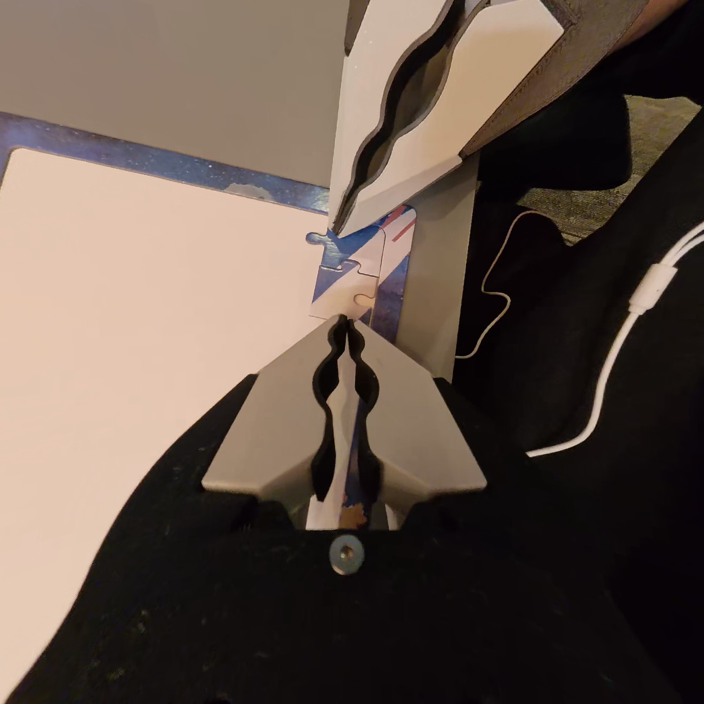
Camera distance of the white board located at x=150, y=303? Don't use digits.
=> Fifteen centimetres
Could you estimate how far point x=49, y=57 is from the camera? Don't use digits.
=> Fifteen centimetres
quick check: point x=415, y=407 or point x=21, y=288 closer to cam?
=> Point x=415, y=407
How far back from the lens is point x=660, y=279? Don't use digits.
=> Nine centimetres
closest to cam between point x=86, y=346 and point x=324, y=357?
=> Point x=324, y=357
Range to point x=3, y=139? Don't use digits.
=> Fourteen centimetres
Estimate how far point x=3, y=139 lies from the white board located at x=150, y=303 in the physical scene. Don't use digits.
=> Eleven centimetres
